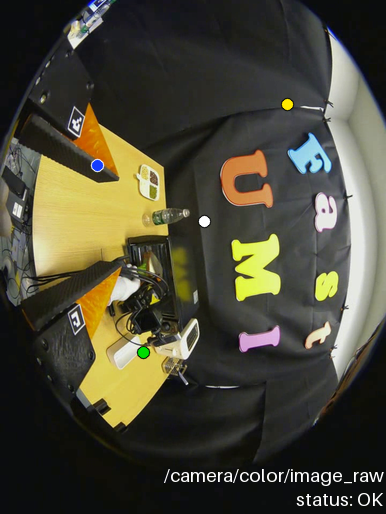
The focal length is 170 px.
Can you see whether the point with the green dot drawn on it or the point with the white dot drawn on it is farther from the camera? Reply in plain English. The point with the white dot drawn on it.
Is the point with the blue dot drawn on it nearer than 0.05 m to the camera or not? No.
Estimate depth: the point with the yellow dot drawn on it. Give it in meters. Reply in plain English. 0.498 m, roughly.
